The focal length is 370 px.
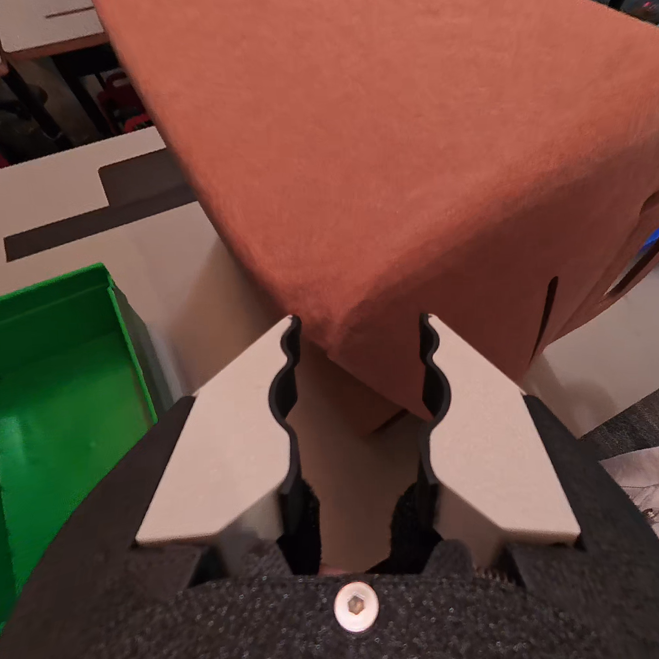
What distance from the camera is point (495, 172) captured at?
0.576ft

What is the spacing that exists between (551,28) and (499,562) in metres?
0.290

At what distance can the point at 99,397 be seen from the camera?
18.03 inches

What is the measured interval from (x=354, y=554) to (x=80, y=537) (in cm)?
36.2

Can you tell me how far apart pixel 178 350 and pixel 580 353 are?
0.514 metres

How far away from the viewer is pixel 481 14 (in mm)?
238

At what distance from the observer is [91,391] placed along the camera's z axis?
1.514ft

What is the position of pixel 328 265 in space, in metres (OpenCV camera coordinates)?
(0.001, -0.029, 0.174)

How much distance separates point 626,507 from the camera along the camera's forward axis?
59mm

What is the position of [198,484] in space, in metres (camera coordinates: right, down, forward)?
(-0.024, 0.030, 0.071)

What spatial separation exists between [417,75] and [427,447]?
0.759 ft

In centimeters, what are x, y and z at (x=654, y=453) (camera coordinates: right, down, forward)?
(30.4, 11.6, 30.5)

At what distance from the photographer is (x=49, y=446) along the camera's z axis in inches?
17.09

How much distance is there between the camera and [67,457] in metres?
0.428

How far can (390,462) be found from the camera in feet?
1.311

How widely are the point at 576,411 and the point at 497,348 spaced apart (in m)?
0.288

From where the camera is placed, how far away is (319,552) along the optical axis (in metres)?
0.364
